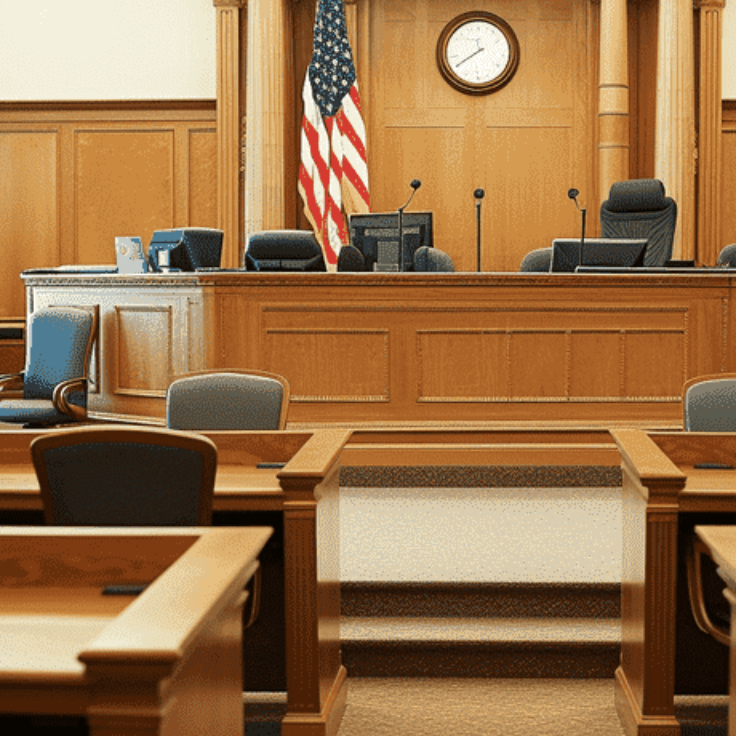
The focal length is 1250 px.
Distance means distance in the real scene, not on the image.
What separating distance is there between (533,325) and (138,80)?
17.0 feet

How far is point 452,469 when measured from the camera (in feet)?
21.6

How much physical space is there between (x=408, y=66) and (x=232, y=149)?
1587 mm

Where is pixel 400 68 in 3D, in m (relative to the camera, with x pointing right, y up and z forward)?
(0.27, 2.43, 10.21)

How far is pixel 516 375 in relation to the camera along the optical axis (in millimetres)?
6721

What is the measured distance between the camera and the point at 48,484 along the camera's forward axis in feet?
9.43

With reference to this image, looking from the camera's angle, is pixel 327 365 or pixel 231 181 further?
pixel 231 181

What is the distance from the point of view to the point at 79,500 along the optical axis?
287 cm

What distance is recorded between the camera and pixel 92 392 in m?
7.70

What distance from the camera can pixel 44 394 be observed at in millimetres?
7046

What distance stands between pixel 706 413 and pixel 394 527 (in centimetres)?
155

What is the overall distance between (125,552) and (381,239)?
5022mm

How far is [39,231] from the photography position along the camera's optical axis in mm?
10838

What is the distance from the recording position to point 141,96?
34.6 feet

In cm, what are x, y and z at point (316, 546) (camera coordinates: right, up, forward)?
(-13, -47, 329)

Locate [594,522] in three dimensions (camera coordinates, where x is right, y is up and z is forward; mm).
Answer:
(969, -662, 5301)

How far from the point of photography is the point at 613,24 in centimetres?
967

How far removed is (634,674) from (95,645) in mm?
2236

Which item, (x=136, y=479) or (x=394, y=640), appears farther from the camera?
(x=394, y=640)

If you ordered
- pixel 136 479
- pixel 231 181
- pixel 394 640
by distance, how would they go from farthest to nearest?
pixel 231 181 > pixel 394 640 > pixel 136 479

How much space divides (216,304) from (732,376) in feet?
10.9

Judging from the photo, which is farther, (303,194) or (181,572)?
(303,194)

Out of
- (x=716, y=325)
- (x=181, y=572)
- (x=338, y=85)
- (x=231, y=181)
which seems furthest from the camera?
(x=231, y=181)
